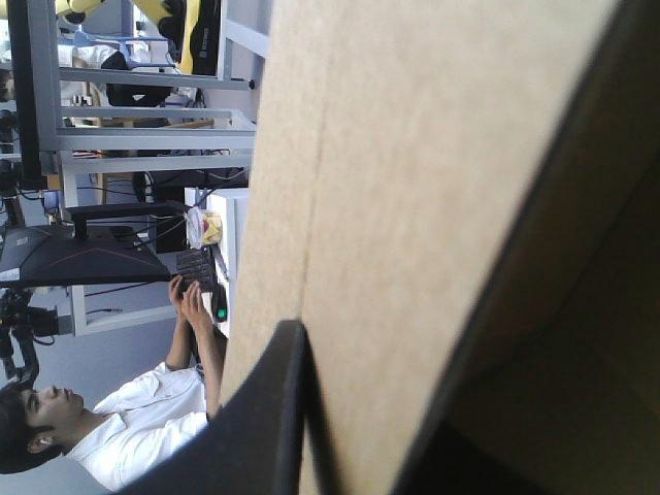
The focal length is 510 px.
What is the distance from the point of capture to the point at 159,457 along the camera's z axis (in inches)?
65.24

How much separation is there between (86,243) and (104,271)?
258 millimetres

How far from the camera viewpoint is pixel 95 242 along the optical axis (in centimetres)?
179.9

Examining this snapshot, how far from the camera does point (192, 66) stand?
2.463 m

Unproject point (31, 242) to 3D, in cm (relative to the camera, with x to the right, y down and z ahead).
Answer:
(-100.7, 6.9, 176.2)

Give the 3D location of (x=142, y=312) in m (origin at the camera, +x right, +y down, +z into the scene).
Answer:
(-1.126, 0.555, 3.152)

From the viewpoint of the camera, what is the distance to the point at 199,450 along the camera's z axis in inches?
2.67

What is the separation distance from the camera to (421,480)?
60mm

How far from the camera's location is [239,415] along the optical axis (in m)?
0.077

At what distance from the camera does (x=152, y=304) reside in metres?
3.182

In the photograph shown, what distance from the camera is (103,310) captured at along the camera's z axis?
3.110m

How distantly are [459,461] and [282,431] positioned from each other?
24 millimetres

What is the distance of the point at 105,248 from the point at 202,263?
32.7cm

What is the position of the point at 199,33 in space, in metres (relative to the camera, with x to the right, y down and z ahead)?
(-0.581, -0.871, 2.359)

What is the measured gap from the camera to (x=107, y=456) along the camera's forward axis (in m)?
1.648
